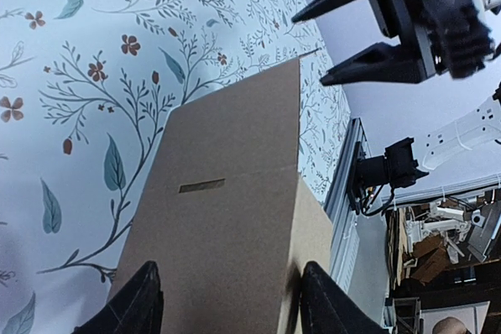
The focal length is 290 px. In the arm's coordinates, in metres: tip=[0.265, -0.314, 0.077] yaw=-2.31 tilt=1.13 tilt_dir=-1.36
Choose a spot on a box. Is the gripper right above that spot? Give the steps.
Box: at (229, 221)
Where the gripper would land: (228, 277)
Error right in the picture ≈ 0.012 m
Error up in the picture ≈ 0.021 m
Picture right, in the arm's axes = (cos(yaw), sin(yaw)) = (cos(-2.31), sin(-2.31)) = (-0.674, -0.739)
Picture up, in the arm's axes = (-sin(yaw), cos(yaw)) = (0.739, -0.674)
Move = error right × picture right + error up × picture up = 0.012 × (-0.674, -0.739) + 0.021 × (0.739, -0.674) = (0.007, -0.023) m
Target = tip + move = (0.265, -0.314) + (0.007, -0.023) = (0.272, -0.337) m
Length of the move = √(0.007² + (-0.023)²) = 0.024 m
Lined up (within 0.02 m)? 0.024 ≥ 0.02, so no
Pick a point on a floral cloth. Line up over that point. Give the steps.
Floral cloth: at (95, 33)
Where the gripper would land: (228, 277)
Error right in the picture ≈ -0.039 m
Error up in the picture ≈ 0.131 m
Picture right, in the arm's axes = (cos(yaw), sin(yaw)) = (cos(-2.31), sin(-2.31)) = (-0.674, -0.739)
Picture up, in the arm's axes = (-sin(yaw), cos(yaw)) = (0.739, -0.674)
Move = error right × picture right + error up × picture up = -0.039 × (-0.674, -0.739) + 0.131 × (0.739, -0.674) = (0.123, -0.059) m
Target = tip + move = (0.265, -0.314) + (0.123, -0.059) = (0.388, -0.373) m
Length of the move = √(0.123² + (-0.059)²) = 0.136 m
Lined up already (within 0.02 m)? 0.136 ≥ 0.02, so no
